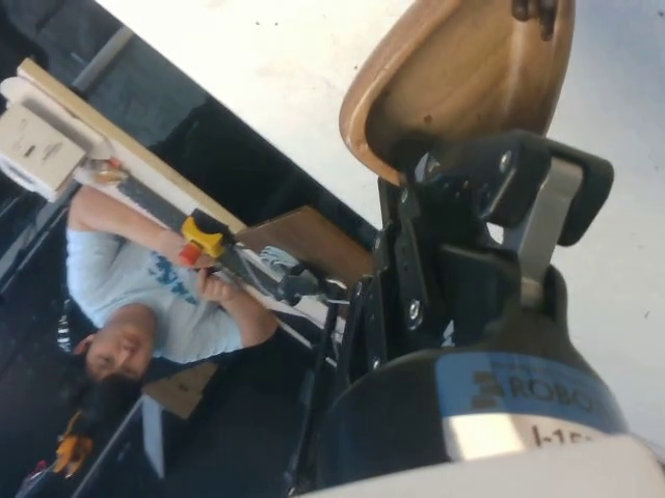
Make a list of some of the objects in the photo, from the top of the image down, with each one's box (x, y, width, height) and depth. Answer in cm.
- brown wooden board: [18, 59, 227, 173], 120.8 cm
- white plastic device: [0, 103, 86, 99], 111.3 cm
- dark brown object: [237, 206, 135, 81], 98.0 cm
- dark brown object: [143, 362, 74, 57], 326.0 cm

